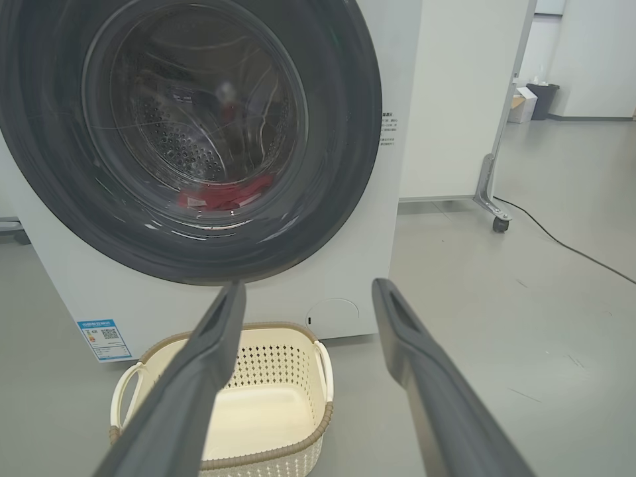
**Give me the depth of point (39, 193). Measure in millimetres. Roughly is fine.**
I'd say 365 mm.

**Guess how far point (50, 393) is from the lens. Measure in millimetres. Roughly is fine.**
I'd estimate 463 mm.

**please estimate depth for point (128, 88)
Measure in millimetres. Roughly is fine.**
I'd estimate 398 mm.

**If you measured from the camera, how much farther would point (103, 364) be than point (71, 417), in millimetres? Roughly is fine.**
Something like 89 mm.

